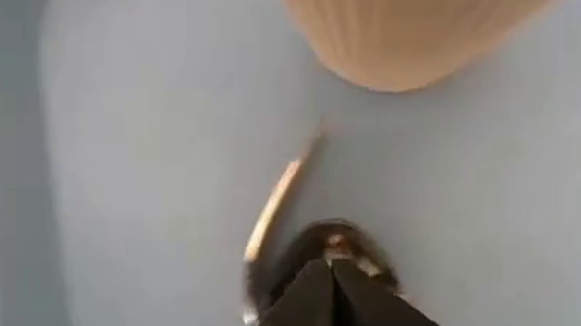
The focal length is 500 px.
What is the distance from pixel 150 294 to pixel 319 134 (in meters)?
0.070

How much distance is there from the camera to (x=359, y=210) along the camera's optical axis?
0.142 metres

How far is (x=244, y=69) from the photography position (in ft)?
0.495

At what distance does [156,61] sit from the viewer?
15.4 cm

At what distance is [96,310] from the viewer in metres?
0.148

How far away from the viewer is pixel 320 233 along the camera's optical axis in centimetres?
14.1

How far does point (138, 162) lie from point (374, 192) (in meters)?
0.072

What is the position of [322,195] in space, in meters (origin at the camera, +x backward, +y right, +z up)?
(-0.144, 0.009, -0.010)

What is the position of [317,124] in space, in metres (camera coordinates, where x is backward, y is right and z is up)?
(-0.146, 0.008, 0.011)

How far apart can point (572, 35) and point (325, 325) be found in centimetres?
11.5

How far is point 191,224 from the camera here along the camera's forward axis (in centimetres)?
14.7

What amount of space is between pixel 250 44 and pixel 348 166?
0.155ft

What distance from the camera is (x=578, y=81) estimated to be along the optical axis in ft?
0.454

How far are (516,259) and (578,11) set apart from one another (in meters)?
0.071

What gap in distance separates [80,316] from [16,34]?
0.087m

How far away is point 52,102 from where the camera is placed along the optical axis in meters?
0.153

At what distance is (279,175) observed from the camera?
146 mm

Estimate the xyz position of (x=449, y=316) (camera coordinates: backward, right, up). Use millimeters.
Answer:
(-135, 44, -42)
